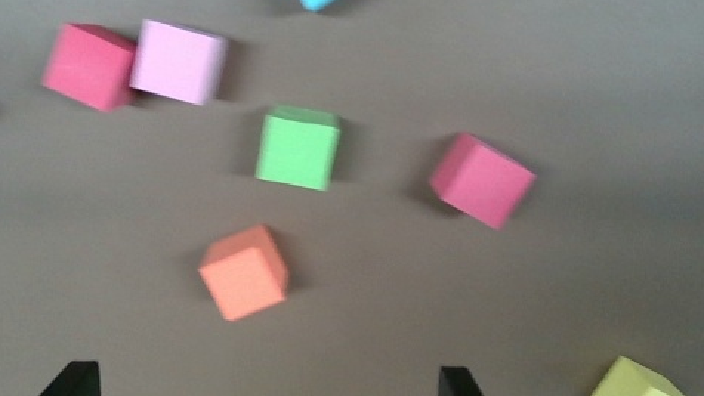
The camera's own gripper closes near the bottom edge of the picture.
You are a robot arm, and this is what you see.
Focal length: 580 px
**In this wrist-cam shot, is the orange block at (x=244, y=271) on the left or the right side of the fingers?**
left

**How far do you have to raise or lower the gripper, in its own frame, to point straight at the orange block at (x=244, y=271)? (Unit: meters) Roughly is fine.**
down: 0.06 meters

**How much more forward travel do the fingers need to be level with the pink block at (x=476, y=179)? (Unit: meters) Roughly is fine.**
about 0.35 meters

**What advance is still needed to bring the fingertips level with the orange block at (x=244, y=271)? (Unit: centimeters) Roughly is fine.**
about 37 centimeters

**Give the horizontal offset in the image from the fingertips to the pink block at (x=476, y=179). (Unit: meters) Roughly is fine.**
right: 0.16 meters

